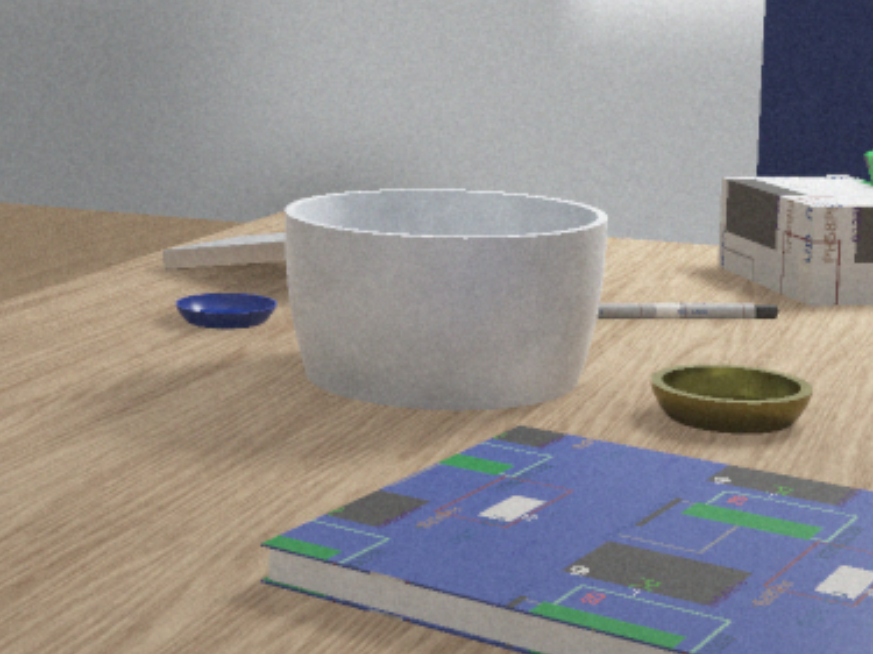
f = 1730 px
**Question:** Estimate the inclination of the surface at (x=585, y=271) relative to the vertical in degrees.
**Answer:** 3 deg

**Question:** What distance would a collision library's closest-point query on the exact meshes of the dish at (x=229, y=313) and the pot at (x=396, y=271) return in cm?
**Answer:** 5.7 centimeters

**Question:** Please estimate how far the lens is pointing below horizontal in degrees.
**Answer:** 12 deg

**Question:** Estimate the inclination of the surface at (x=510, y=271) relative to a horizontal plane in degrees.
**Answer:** 88 deg

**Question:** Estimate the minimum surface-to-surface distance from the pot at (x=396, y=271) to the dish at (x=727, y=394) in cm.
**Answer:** 3.3 centimeters

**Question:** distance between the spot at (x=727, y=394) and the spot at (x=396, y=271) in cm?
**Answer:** 15.4 centimeters

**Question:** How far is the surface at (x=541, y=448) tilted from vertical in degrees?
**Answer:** 90 deg

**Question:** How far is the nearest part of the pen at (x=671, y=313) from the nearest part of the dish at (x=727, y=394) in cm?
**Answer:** 15.5 centimeters

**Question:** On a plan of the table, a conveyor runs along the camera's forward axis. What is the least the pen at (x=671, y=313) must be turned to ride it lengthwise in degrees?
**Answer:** 83 deg

